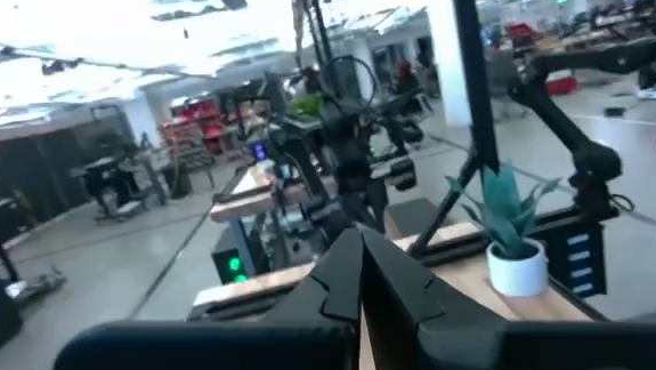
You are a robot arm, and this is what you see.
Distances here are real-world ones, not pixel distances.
Prompt: Length of the straight line joining pixel 172,130 and pixel 513,263?
Response: 16.2 feet

Prompt: Length of the straight line joining pixel 249,63 and pixel 106,71?
Response: 5.8 feet

Prompt: Length of the straight line joining pixel 75,223 and pixel 502,290?
Response: 19.4 feet

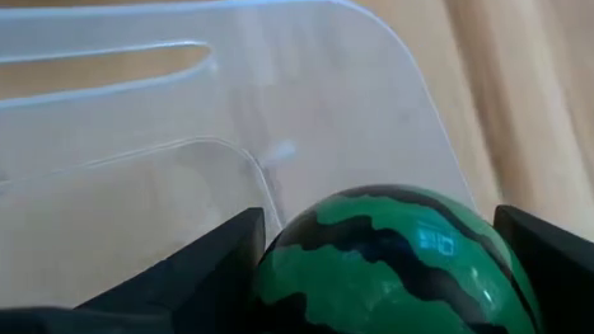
Prompt: Length of the straight line joining pixel 104,136 and pixel 459,132?
Response: 0.5 feet

Prompt: Length of the straight line joining pixel 384,74 and pixel 167,84?
Response: 0.3 feet

Prompt: Length of the straight line joining pixel 246,226 and pixel 522,15?
Response: 0.5 feet

